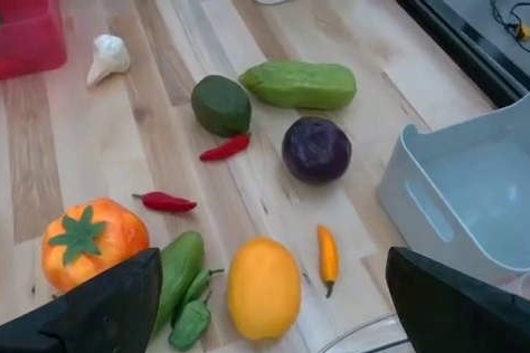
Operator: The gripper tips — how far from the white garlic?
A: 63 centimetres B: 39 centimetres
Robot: B: 39 centimetres
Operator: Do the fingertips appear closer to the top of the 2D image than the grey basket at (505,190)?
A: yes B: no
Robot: B: no
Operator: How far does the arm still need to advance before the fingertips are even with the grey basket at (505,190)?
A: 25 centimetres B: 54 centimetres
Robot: A: 25 centimetres
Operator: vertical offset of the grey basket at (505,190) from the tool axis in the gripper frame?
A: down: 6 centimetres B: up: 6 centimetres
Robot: A: down: 6 centimetres
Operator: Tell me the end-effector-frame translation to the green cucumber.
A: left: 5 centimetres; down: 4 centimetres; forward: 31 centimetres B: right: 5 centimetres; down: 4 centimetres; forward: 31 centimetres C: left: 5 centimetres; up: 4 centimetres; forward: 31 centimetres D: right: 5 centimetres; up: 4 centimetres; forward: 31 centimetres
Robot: D: right: 5 centimetres; up: 4 centimetres; forward: 31 centimetres
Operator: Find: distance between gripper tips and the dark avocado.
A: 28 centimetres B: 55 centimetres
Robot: A: 28 centimetres
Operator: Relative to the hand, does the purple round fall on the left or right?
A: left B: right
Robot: B: right
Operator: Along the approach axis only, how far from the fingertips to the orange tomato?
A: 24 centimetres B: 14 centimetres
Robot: B: 14 centimetres
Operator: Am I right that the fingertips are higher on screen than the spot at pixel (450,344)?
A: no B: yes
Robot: B: yes
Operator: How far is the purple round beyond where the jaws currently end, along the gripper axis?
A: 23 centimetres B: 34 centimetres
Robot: A: 23 centimetres
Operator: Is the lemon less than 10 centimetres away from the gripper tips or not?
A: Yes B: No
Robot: B: No
